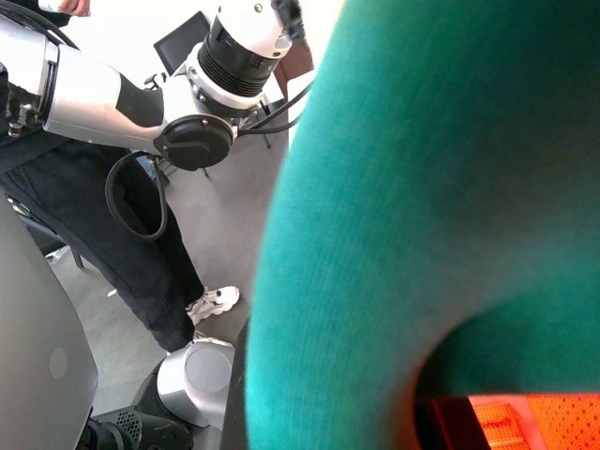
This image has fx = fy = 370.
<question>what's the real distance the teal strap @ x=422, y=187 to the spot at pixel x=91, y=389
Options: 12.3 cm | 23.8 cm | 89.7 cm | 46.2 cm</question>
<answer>23.8 cm</answer>
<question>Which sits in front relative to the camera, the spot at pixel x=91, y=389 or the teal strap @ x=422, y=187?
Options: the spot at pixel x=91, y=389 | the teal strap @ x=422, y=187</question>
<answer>the teal strap @ x=422, y=187</answer>
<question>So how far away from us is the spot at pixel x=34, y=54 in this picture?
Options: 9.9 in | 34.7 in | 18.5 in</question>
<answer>9.9 in</answer>
